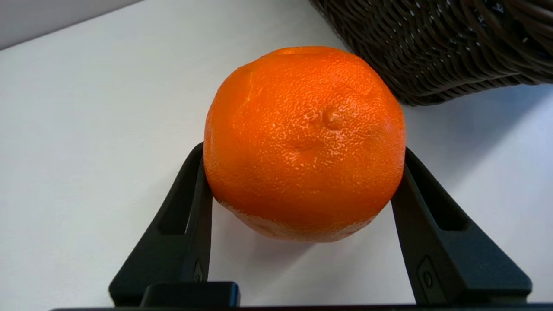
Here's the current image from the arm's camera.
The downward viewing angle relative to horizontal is 67°.
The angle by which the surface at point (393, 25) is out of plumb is 15°.
